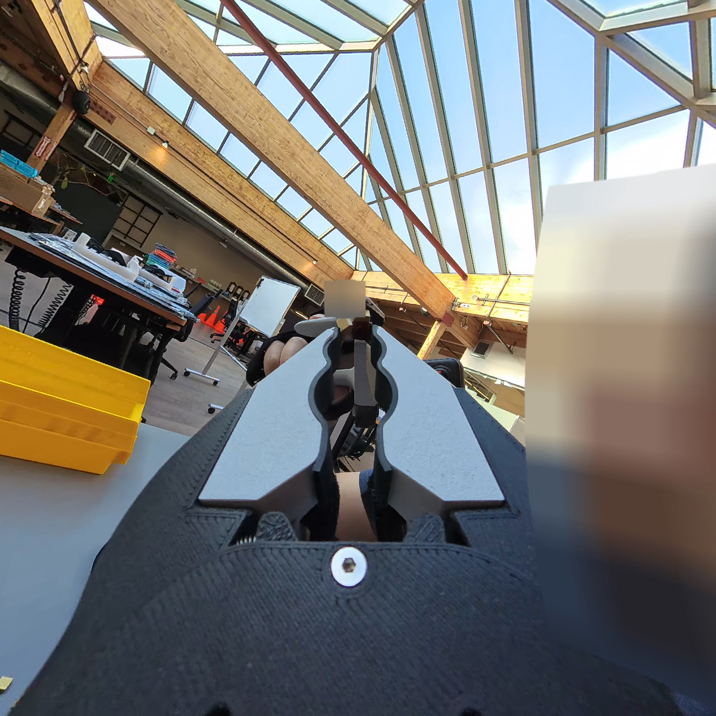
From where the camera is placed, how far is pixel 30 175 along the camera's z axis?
14.373ft

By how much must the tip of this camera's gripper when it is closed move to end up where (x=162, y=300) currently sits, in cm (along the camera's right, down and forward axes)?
(-105.3, -29.8, 146.3)

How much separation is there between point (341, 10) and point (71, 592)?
699.2cm

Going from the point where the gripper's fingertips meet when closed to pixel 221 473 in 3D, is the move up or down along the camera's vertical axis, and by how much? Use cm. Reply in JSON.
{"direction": "down", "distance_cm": 4.1}

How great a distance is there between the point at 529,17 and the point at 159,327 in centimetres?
537.4

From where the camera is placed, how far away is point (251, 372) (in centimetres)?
25.3

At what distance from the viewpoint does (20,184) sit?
424.9 centimetres

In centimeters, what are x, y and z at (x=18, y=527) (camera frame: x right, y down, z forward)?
(-38.0, 19.0, 33.6)

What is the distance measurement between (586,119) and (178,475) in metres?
5.667

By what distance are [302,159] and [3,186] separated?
13.651ft

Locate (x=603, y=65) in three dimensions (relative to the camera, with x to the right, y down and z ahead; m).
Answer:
(2.792, -3.321, 3.410)

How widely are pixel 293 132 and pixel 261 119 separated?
413 millimetres

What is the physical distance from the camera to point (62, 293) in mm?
2407

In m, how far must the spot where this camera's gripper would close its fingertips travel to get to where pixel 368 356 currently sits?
0.015

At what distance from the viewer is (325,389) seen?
0.340 feet

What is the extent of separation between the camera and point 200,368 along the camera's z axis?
419.7 cm

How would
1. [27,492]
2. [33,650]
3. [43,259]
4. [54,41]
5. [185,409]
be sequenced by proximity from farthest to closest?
1. [54,41]
2. [185,409]
3. [43,259]
4. [27,492]
5. [33,650]

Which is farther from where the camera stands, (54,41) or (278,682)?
(54,41)

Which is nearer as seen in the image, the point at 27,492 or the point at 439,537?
the point at 439,537

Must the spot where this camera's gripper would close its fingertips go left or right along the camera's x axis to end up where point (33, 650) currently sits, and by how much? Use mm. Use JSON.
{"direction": "left", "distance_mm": 273}

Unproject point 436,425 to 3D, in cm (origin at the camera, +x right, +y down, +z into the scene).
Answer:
(2.1, 1.8, 8.2)

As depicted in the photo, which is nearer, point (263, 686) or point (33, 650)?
point (263, 686)

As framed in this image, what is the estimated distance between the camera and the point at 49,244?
4.369ft

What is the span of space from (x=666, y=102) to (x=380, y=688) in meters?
5.412

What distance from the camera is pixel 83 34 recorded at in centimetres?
478.0

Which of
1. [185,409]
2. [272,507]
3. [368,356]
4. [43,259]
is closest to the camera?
[272,507]

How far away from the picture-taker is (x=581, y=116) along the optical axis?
12.602ft
